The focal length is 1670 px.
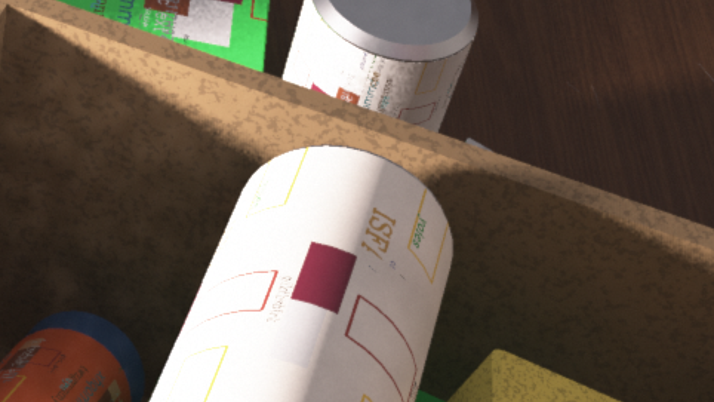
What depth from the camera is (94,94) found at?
1.732ft

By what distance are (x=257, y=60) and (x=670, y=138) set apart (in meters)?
0.228

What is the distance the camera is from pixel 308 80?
0.642 m

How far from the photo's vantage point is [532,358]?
0.562m

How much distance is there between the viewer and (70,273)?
1.938ft

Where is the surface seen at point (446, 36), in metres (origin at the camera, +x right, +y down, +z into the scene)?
(0.033, -0.061, 0.625)

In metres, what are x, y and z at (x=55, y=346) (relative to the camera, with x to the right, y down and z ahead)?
(-0.098, 0.048, 0.544)

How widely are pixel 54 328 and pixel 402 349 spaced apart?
161 mm

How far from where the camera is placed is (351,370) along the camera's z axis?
1.384ft

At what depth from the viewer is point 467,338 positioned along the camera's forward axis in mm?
564

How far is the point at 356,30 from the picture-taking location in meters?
0.616

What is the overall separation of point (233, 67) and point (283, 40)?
27.5cm

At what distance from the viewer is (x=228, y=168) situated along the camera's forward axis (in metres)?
0.536

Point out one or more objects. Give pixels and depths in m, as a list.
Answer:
- can (298,349): 0.418 m
